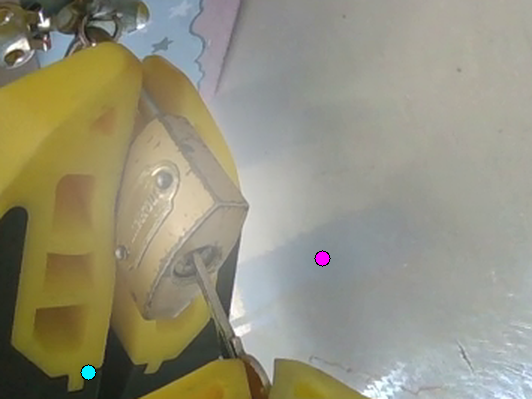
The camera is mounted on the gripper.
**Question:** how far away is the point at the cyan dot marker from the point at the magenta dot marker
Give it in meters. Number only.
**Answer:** 0.093

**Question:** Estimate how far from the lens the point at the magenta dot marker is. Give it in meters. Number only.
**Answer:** 0.192

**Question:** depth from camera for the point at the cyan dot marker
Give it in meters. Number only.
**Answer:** 0.117

